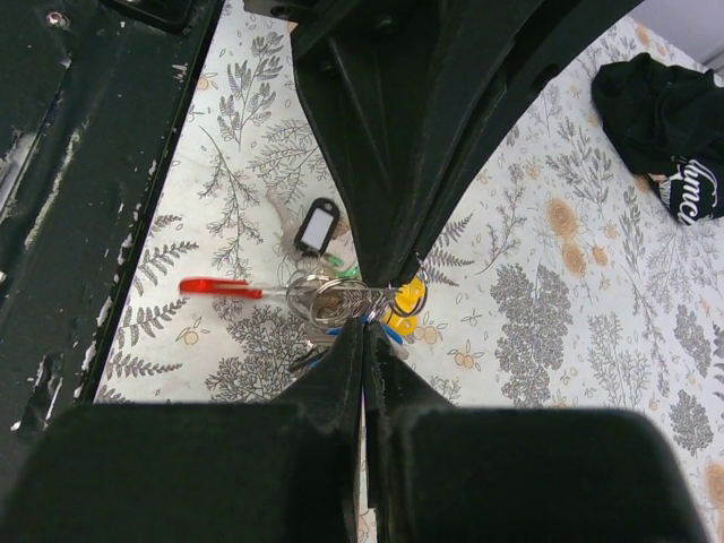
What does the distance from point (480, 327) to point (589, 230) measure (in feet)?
0.597

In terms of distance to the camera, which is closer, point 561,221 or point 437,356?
point 437,356

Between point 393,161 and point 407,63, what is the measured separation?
26 mm

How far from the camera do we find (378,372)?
97mm

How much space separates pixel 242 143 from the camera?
0.298 meters

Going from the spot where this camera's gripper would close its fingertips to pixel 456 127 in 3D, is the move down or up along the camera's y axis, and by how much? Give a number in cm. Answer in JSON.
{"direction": "up", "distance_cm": 5.7}

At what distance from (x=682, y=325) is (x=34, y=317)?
0.547m

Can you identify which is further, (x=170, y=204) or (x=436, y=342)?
(x=436, y=342)

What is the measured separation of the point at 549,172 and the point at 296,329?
0.302 metres

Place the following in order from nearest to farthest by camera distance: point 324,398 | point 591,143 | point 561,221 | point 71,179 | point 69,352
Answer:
1. point 324,398
2. point 69,352
3. point 71,179
4. point 561,221
5. point 591,143

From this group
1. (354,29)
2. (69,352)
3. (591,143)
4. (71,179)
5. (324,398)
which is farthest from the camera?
(591,143)

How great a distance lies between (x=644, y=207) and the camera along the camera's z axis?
0.484 meters

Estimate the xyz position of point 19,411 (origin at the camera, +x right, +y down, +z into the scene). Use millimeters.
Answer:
(-164, 64, 207)

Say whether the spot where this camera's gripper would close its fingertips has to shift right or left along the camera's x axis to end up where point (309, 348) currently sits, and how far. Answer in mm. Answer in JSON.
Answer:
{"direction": "left", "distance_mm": 35}

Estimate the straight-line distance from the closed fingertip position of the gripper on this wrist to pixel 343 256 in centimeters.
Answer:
16.0

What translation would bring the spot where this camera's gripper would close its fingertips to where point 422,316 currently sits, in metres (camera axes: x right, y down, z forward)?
(0.041, 0.010, 0.171)

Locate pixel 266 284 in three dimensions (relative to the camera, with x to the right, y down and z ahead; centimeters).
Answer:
(-6.2, 0.5, 27.7)

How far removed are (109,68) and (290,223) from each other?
14.6 cm

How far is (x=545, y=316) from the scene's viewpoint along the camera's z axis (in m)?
0.372

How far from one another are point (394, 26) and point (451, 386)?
249mm

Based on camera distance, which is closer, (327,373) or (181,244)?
(327,373)

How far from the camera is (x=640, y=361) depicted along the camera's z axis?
409mm

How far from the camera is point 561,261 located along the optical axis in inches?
15.78

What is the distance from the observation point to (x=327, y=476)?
0.165ft

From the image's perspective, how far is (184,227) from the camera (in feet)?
0.871

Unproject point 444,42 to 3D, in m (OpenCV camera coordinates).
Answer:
(0.017, -0.050, 0.095)

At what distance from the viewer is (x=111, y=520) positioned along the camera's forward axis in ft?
0.096
